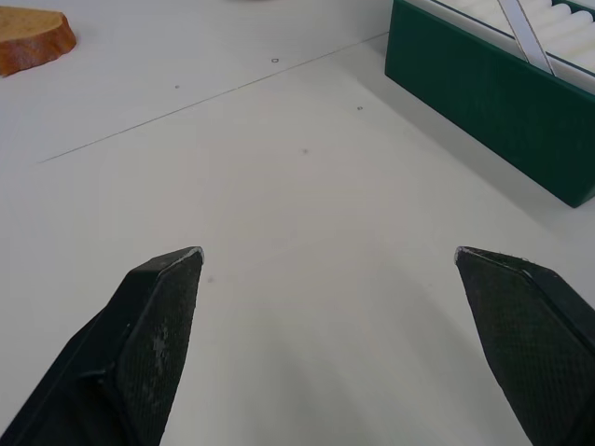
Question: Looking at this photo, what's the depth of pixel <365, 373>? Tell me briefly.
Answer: 6.1in.

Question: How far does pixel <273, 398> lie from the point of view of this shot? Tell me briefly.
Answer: Close to 5.9in.

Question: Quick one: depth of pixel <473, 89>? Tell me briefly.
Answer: Somewhere near 8.9in.

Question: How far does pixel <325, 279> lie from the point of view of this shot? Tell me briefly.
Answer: Maybe 7.3in.

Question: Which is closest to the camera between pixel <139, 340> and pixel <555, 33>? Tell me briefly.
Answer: Pixel <139, 340> is closer to the camera.

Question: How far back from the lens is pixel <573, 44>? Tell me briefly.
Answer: Roughly 7.9in.

